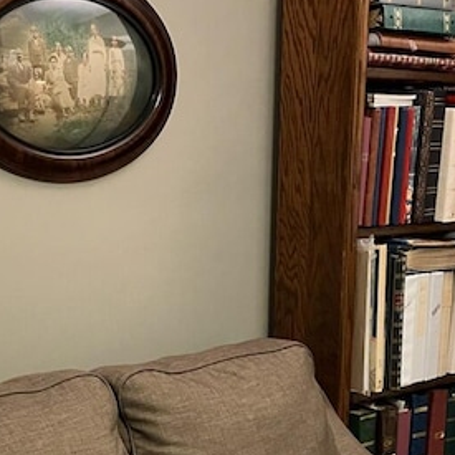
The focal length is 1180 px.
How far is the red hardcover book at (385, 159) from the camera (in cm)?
292.4
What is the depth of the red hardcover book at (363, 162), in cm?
287.5
